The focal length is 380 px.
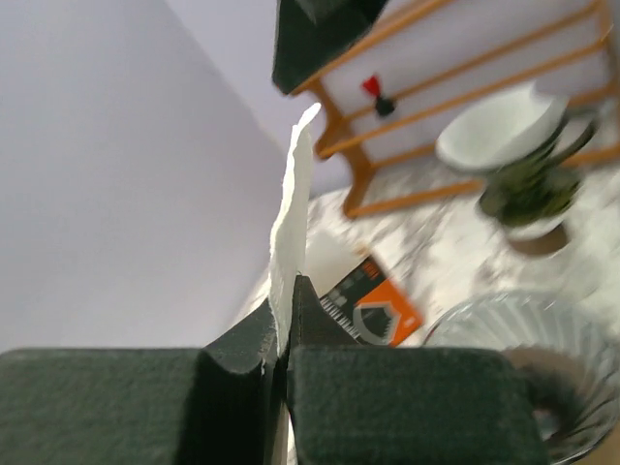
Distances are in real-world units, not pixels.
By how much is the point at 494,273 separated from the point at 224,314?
0.548 metres

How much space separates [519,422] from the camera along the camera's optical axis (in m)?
0.030

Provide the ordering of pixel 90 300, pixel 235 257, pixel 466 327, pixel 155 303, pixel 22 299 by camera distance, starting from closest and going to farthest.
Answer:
1. pixel 466 327
2. pixel 22 299
3. pixel 90 300
4. pixel 155 303
5. pixel 235 257

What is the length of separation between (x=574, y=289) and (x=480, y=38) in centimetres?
44.6

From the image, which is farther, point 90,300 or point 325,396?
point 90,300

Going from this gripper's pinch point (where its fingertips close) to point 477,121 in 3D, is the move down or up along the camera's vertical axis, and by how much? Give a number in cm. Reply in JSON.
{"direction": "up", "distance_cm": 13.2}

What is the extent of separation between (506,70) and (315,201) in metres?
0.540

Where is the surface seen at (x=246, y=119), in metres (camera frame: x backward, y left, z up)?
(-0.949, 0.167, 0.294)

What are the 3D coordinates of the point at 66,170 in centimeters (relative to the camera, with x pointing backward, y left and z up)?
(-62.6, 41.1, 11.0)

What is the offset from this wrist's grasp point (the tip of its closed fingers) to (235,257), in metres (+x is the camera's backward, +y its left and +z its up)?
(-0.715, 0.169, -0.027)

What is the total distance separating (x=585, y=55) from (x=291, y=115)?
0.591 metres

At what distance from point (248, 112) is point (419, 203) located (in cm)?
49.9

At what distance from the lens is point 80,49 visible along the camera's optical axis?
0.670 m

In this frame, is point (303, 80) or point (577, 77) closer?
point (303, 80)

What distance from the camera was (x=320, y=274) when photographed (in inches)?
18.81

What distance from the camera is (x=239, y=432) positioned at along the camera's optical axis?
54mm

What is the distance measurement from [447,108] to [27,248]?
2.467 ft

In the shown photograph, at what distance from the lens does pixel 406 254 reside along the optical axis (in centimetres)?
64.9

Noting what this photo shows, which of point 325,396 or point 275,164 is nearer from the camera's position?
point 325,396

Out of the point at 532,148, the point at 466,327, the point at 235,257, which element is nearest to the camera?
the point at 466,327

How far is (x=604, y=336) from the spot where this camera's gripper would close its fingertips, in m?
0.166

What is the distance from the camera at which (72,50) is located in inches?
25.92

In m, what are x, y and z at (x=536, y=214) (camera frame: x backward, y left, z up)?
(-0.362, -0.214, 0.022)

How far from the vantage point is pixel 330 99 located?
0.828 meters

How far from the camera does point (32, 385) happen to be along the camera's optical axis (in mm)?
31

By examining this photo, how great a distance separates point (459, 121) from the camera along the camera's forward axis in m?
0.380

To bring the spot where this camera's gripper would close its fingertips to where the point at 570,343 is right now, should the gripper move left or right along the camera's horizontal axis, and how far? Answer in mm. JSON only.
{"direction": "right", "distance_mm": 159}
